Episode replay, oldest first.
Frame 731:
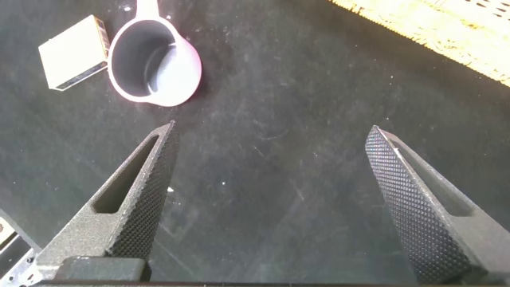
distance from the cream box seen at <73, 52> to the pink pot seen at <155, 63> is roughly 115 mm
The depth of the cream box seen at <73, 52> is 332 mm.
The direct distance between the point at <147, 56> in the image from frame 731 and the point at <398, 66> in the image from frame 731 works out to 279 mm.
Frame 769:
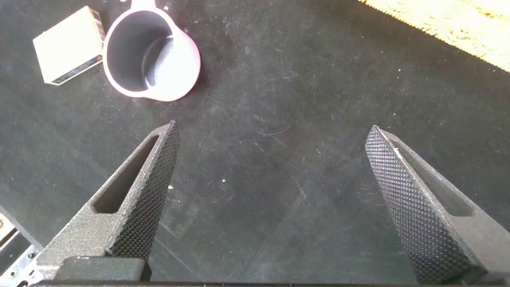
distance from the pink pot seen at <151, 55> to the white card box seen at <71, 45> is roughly 108 mm
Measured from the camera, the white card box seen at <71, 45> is 320 mm away.
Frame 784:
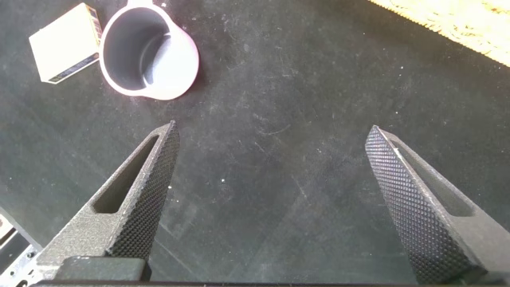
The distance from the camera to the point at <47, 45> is 323 mm.
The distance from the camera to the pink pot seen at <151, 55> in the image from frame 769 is 308 mm.
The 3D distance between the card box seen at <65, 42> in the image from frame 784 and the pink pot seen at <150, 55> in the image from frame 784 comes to 113 mm.
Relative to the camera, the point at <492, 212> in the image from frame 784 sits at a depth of 215 mm.
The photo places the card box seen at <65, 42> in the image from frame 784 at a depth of 316 mm.
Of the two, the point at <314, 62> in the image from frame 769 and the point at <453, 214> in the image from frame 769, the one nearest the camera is the point at <453, 214> in the image from frame 769.
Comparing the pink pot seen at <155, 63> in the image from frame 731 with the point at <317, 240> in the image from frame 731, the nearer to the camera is the point at <317, 240> in the image from frame 731.
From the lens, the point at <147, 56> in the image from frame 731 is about 314 mm away.
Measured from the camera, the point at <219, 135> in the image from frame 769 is 287 mm away.
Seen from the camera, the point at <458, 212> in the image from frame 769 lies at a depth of 75 mm.
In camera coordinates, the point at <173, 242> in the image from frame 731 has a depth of 309 mm.
